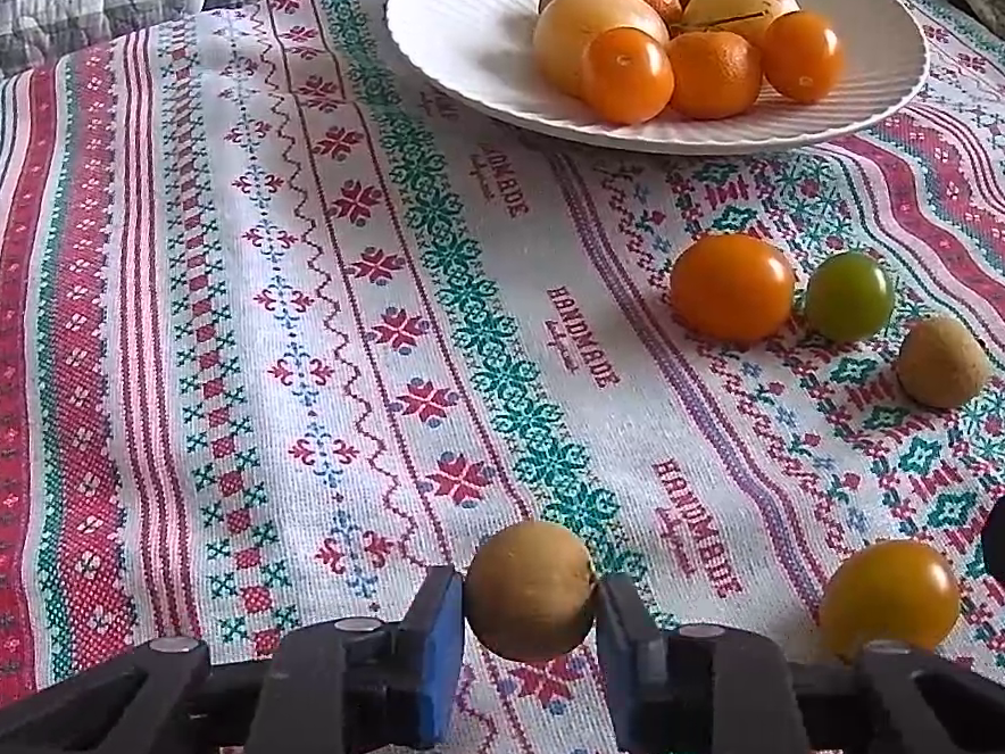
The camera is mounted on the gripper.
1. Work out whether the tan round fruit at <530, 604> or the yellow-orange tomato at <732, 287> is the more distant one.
The yellow-orange tomato.
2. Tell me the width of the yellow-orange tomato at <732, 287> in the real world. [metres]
0.036 metres.
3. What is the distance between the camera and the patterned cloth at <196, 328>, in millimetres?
236 millimetres.
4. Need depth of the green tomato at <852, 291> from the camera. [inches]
9.0 inches.
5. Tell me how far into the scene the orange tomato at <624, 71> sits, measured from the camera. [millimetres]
253 millimetres.
